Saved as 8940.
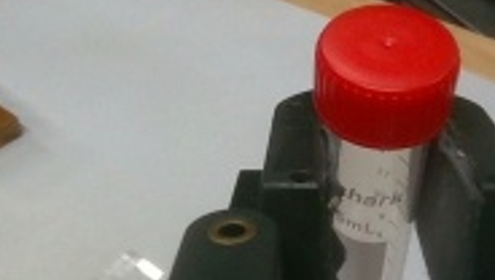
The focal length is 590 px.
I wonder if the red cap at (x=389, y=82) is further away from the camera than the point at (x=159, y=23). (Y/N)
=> N
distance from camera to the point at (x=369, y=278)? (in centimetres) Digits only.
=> 9
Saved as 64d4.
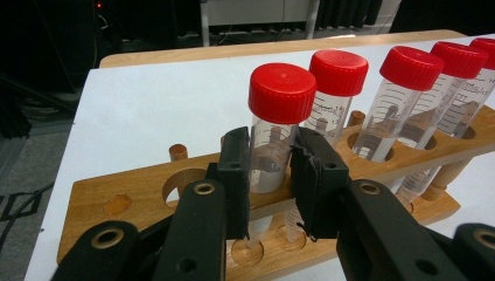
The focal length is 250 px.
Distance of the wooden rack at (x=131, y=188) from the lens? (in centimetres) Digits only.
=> 10
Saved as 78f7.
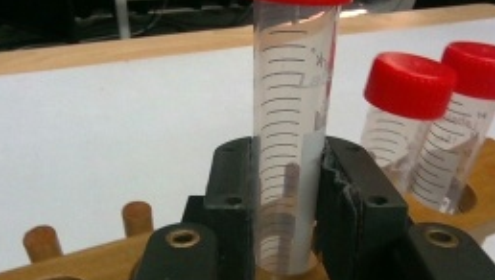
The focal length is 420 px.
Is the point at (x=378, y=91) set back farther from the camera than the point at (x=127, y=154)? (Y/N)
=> N
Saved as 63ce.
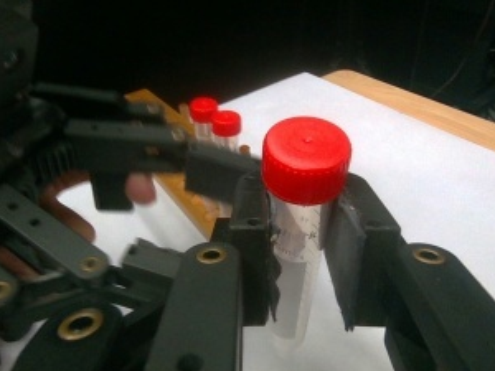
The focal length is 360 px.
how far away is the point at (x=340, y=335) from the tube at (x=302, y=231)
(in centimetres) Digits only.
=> 21
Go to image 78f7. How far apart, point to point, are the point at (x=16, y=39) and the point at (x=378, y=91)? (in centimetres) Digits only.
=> 202
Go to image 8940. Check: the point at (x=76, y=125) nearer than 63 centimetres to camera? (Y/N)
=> Y
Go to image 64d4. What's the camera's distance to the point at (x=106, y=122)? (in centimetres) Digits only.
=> 27
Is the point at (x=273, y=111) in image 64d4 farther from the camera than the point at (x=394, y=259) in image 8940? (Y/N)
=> N
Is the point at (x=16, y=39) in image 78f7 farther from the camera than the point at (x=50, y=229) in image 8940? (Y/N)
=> Y
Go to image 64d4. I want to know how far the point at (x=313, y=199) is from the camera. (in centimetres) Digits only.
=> 8
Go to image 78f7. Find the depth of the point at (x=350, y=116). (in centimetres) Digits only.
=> 33
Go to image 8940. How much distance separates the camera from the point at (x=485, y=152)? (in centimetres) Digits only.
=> 8
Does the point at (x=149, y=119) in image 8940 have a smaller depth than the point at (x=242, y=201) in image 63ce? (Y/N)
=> N
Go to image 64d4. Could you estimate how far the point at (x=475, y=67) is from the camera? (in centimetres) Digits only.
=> 11
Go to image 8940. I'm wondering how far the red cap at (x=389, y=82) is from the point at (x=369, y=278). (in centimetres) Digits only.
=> 4
